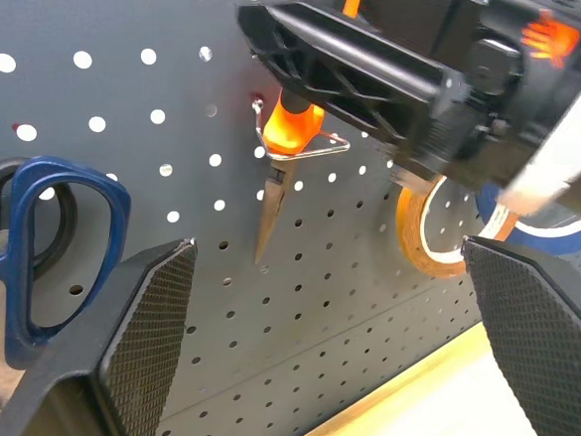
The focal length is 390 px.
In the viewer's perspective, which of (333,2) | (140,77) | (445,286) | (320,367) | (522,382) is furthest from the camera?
(445,286)

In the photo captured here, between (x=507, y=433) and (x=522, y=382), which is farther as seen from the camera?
(x=507, y=433)

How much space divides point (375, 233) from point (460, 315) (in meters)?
0.20

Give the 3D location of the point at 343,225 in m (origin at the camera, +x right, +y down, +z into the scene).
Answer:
(0.034, 0.005, 0.250)

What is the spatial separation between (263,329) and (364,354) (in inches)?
4.81

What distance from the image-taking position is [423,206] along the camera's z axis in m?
0.25

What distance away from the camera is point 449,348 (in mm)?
405

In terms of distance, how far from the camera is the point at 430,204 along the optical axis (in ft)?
0.97

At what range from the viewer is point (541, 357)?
0.07 m

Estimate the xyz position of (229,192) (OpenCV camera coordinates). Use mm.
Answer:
(-30, -13, 194)

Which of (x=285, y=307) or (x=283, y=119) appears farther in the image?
(x=285, y=307)

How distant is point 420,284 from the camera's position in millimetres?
335

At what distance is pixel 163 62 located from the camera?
6.10 inches

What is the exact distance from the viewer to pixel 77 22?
135 mm

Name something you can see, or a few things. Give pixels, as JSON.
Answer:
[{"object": "pliers", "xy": [280, 163]}]

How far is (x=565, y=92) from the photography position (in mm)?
95

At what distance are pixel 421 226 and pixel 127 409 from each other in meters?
0.23
